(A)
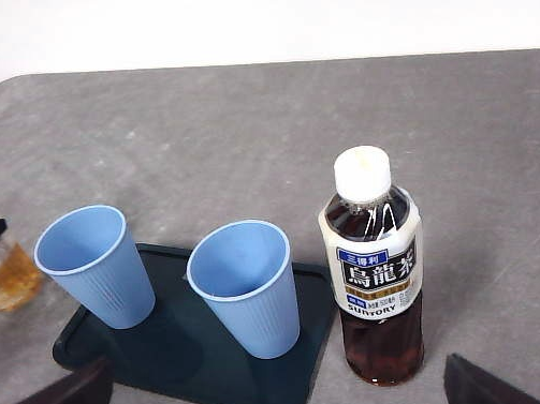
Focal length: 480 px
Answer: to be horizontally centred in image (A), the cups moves right.
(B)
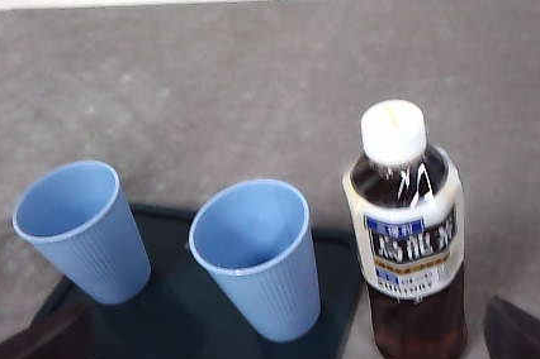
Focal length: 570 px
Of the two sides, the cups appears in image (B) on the left.
